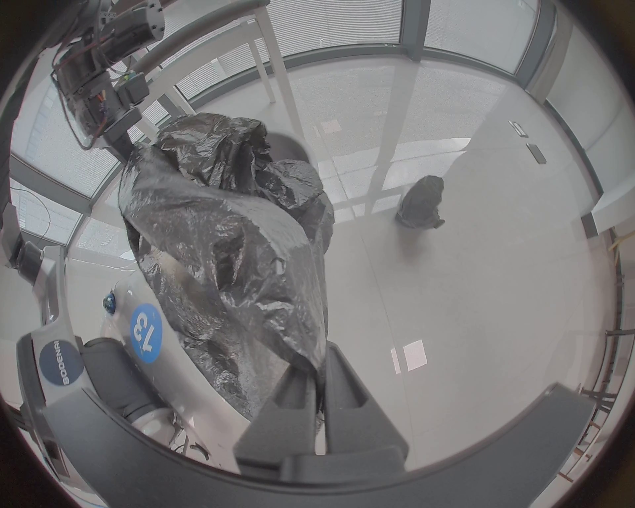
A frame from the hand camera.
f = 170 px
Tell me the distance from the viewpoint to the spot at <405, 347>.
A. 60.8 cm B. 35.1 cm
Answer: B
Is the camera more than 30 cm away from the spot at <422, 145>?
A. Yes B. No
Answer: A
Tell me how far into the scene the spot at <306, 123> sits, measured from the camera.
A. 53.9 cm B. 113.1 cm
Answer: A
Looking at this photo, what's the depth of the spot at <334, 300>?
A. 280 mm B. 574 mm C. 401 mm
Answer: C
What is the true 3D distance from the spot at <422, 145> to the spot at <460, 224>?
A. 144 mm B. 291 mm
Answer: B
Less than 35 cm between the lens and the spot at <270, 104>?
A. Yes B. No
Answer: B
